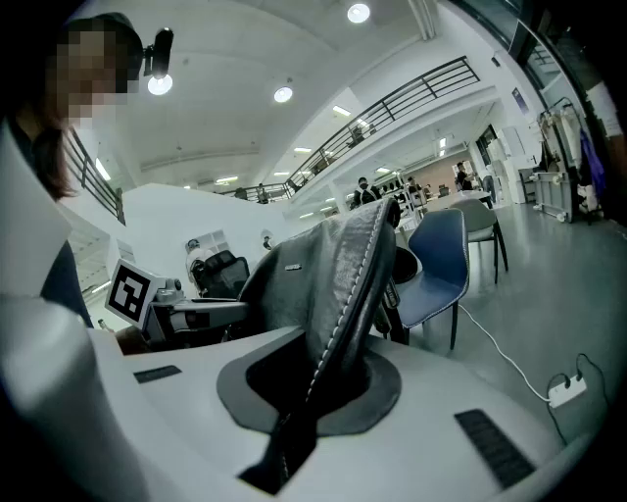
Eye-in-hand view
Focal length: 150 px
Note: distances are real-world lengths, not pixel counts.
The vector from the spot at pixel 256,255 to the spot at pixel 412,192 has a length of 4.6 m.
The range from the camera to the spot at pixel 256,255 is 3.5 m.
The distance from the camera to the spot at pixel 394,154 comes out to 3.6 m.
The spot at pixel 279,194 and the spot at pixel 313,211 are 1.5 m apart.
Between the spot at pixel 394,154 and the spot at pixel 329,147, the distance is 2.0 m.
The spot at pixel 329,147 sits 4.1 m from the camera.
